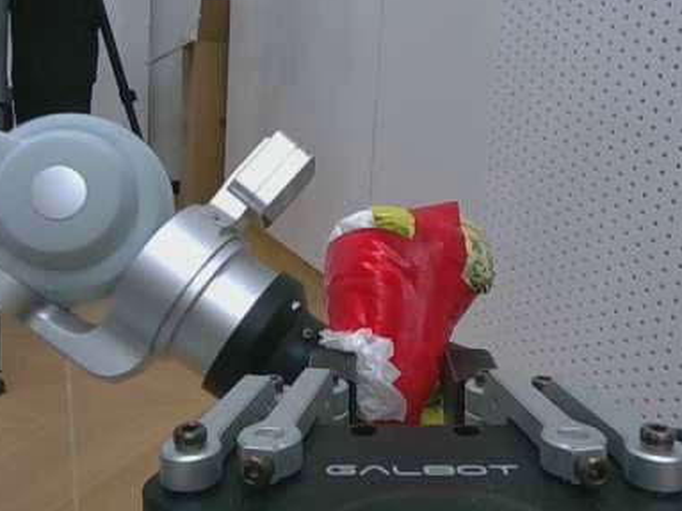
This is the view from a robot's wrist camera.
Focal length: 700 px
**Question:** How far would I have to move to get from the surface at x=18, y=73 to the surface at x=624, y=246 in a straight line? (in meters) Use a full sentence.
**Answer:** The direct distance between the surface at x=18, y=73 and the surface at x=624, y=246 works out to 1.4 meters.

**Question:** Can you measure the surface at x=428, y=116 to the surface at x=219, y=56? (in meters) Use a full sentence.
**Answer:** The surface at x=219, y=56 lies at a distance from the surface at x=428, y=116 of about 1.5 meters.

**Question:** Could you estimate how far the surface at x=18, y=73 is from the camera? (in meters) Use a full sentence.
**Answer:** The range from the camera to the surface at x=18, y=73 is 1.6 meters.

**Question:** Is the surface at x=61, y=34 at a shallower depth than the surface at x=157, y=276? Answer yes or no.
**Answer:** no

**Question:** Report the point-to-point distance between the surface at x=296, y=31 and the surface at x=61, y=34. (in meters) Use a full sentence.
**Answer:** The segment joining the surface at x=296, y=31 and the surface at x=61, y=34 has a length of 0.5 meters.

